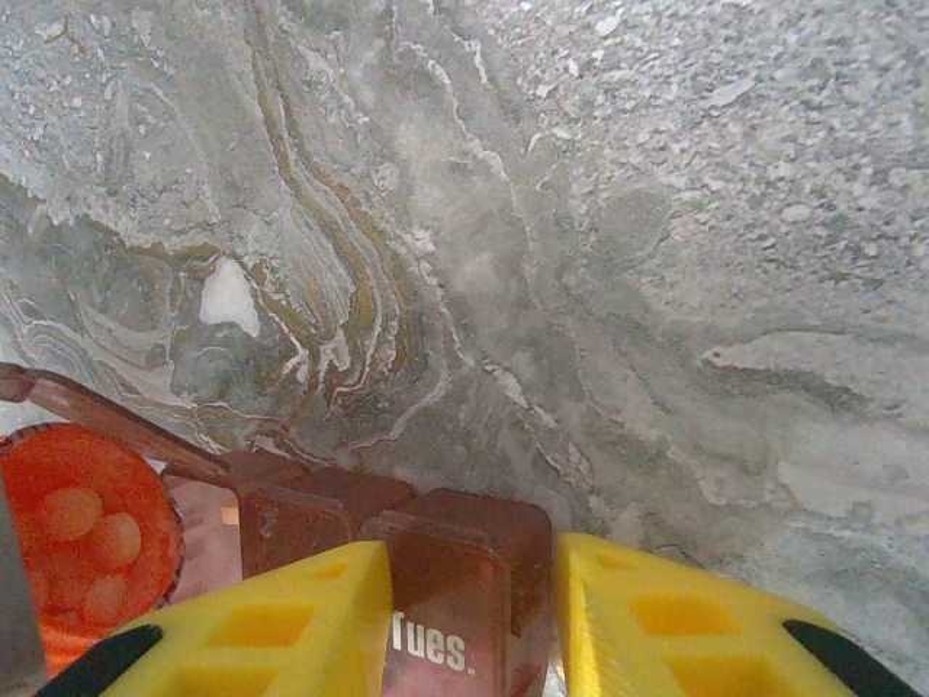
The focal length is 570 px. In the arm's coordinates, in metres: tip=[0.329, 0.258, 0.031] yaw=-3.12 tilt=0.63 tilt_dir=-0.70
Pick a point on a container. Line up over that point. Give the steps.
Container: at (469, 552)
Going straight down, the gripper lands at: (472, 563)
Gap right in the picture ≈ 0.001 m
Gap up in the picture ≈ 0.003 m
Picture right, in the arm's axes = (cos(yaw), sin(yaw)) = (cos(-3.12), sin(-3.12)) = (-1.000, -0.022)
Picture up, in the arm's axes = (-sin(yaw), cos(yaw)) = (0.022, -1.000)
Move = gap right × picture right + gap up × picture up = 0.001 × (-1.000, -0.022) + 0.003 × (0.022, -1.000) = (-0.001, -0.003) m
Goal = tip + move = (0.329, 0.258) + (-0.001, -0.003) = (0.328, 0.255) m
Length of the move = √((-0.001)² + (-0.003)²) = 0.003 m
Lined up before the move (within 0.02 m)? 0.003 < 0.02, so yes
